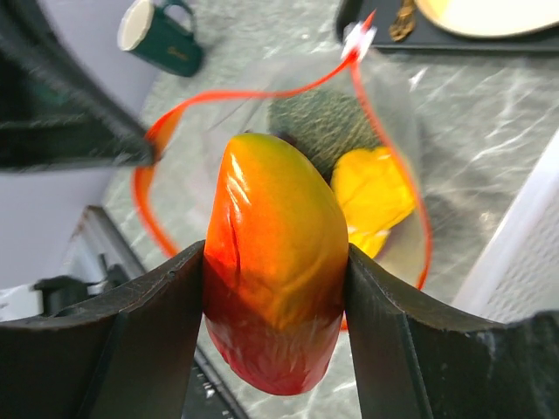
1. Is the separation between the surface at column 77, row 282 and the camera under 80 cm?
yes
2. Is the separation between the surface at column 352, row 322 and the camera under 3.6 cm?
no
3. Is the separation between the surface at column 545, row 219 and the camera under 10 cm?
no
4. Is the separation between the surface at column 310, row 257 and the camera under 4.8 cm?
no
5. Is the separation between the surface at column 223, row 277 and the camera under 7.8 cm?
no
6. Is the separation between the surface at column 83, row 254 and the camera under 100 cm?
yes
